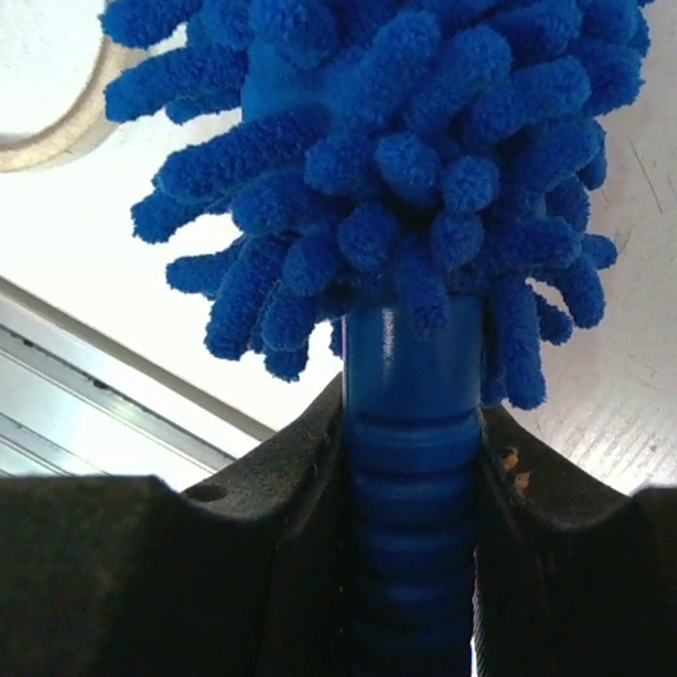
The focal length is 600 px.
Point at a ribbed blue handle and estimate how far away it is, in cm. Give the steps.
Pixel: (413, 425)
Opposite edges: (352, 486), (473, 486)
Size in the image = 473 - 352 = 121 px
Actual size ~ 2.0 cm
Depth = focal length * actual size / size in the image = 600 * 2.0 / 121 = 9.9 cm
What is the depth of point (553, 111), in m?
0.08
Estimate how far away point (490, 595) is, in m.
0.08
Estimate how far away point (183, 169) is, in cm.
8.3
